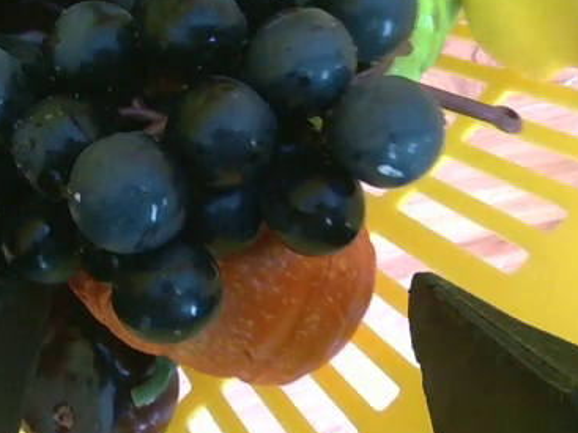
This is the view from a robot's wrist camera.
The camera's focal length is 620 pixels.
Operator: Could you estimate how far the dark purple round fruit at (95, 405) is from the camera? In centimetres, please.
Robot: Close to 16.2 centimetres.
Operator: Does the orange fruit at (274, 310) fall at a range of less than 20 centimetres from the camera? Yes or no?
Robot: yes
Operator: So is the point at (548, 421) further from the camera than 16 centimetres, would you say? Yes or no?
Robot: no
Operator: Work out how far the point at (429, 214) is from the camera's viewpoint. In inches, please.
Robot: Approximately 7.5 inches.
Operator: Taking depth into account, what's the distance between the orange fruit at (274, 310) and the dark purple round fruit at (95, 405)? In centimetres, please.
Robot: I'd say 6.9 centimetres.
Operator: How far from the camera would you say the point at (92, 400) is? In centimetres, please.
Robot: Roughly 16.2 centimetres.
